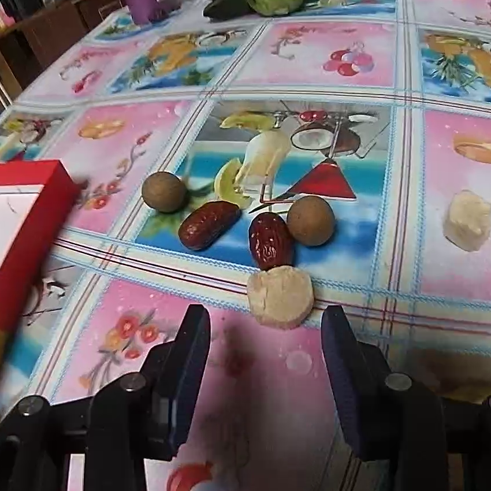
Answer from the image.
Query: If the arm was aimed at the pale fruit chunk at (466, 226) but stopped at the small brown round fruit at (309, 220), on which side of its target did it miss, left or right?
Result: Left.
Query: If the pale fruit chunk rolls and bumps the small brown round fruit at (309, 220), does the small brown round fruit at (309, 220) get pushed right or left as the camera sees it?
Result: Left.
